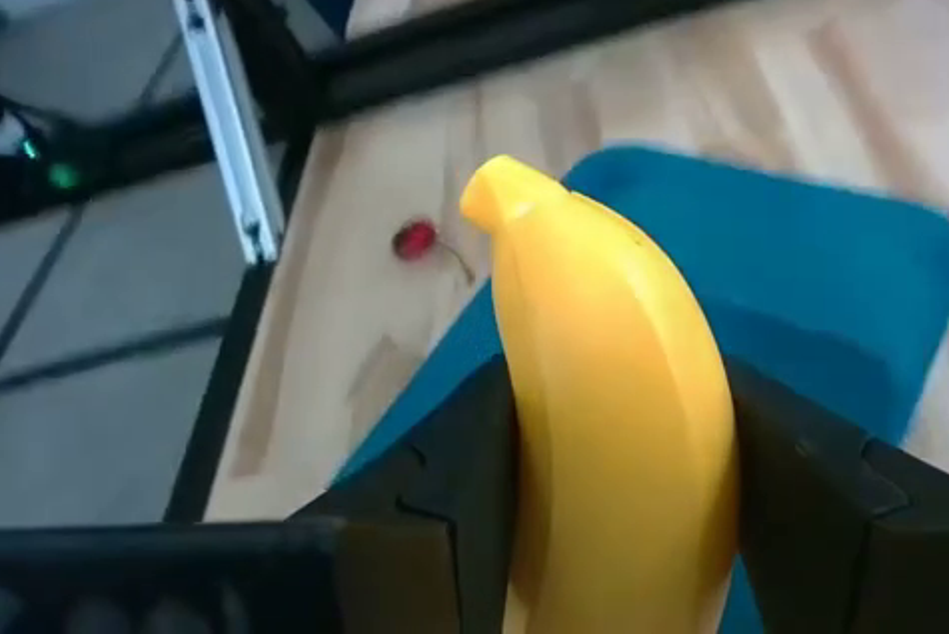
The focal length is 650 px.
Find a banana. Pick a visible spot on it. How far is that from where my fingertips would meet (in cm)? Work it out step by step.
Where the fingertips would meet: pixel (631, 382), depth ≈ 10.9 cm
Banana: pixel (622, 395), depth ≈ 8.3 cm
Ahead = object depth − fingertip depth = 8.3 − 10.9 = -2.6 cm
Right of the fingertips ≈ -0.4 cm
Down from the fingertips ≈ -0.3 cm
Straight-line distance = √(ahead² + right² + down²) = √((-2.6)² + (-0.4)² + (-0.3)²) = 2.6 cm
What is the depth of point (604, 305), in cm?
8.5
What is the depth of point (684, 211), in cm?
21.8
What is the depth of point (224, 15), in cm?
35.9
